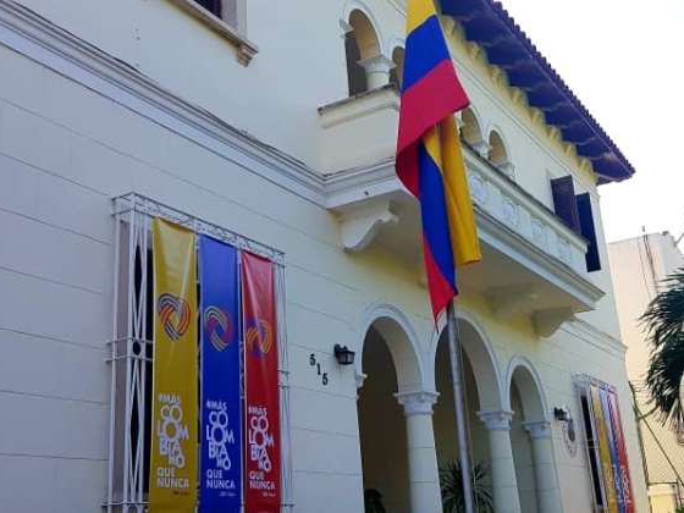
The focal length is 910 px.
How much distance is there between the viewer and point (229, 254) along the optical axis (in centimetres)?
752

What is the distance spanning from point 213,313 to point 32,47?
2.33m

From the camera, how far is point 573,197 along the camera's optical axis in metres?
15.7

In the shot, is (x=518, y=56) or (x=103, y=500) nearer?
(x=103, y=500)

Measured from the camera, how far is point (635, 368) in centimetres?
2658

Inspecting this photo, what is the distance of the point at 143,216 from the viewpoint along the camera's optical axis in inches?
268

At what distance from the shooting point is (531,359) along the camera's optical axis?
1352 cm

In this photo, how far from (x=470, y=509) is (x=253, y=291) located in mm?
3091

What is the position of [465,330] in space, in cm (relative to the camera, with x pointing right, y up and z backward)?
(163, -97, -1190)

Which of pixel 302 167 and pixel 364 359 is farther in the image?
pixel 364 359

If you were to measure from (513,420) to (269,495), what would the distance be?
7501 millimetres

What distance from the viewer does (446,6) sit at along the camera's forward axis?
1298 centimetres

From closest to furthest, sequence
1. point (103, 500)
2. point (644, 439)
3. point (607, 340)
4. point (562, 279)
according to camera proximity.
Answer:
1. point (103, 500)
2. point (562, 279)
3. point (607, 340)
4. point (644, 439)

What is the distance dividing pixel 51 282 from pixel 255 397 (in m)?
2.01

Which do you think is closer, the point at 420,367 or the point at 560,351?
the point at 420,367

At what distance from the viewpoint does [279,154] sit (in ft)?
28.1

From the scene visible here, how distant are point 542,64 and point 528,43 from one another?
0.71 m

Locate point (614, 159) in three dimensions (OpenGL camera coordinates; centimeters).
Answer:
(567, 202, -1865)

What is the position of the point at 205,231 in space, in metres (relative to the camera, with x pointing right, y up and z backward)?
(-1.10, 0.20, -7.42)

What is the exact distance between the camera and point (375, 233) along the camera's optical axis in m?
9.17

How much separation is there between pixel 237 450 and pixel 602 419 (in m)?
9.76

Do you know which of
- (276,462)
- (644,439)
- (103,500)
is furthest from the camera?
(644,439)

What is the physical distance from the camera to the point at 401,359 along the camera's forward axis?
1010 centimetres
